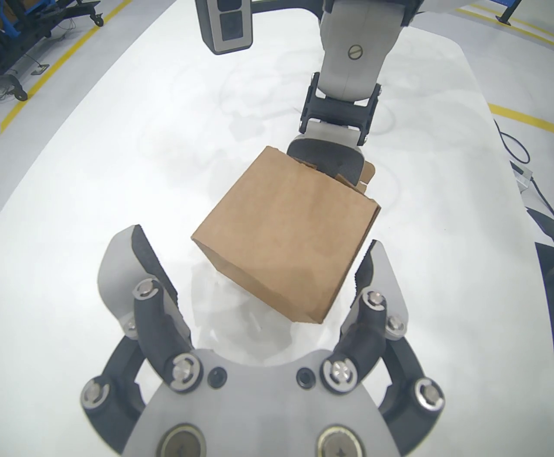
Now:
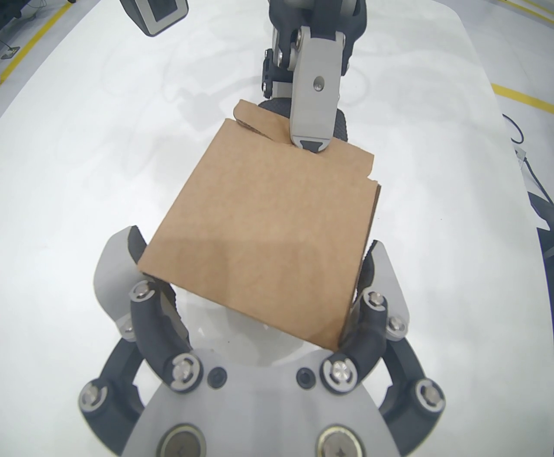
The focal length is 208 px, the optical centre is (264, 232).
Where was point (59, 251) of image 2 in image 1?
hidden
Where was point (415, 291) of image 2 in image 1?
[422, 290]
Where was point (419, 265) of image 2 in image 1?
[425, 268]
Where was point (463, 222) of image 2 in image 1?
[464, 232]
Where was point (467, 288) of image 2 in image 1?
[469, 290]
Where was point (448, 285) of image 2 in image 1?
[451, 286]
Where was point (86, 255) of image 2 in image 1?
hidden
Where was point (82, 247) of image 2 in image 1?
hidden
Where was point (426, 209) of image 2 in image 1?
[430, 221]
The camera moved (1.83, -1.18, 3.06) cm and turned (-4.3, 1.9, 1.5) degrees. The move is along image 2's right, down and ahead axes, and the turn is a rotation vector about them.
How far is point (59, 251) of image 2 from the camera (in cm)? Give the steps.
Same point in image 1: hidden, so can't triangulate
Depth ≈ 15.4 cm
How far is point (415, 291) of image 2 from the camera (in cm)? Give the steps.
Same point in image 1: (422, 290)
Lens distortion: too large to triangulate
Depth ≈ 16.2 cm
